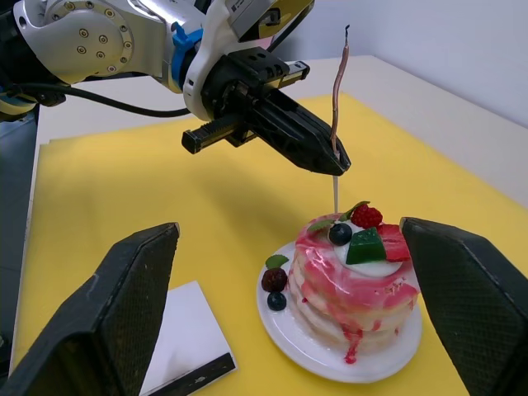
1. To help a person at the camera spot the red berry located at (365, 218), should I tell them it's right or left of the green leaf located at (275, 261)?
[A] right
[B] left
A
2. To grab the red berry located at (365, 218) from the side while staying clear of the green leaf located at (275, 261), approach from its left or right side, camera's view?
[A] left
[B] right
B
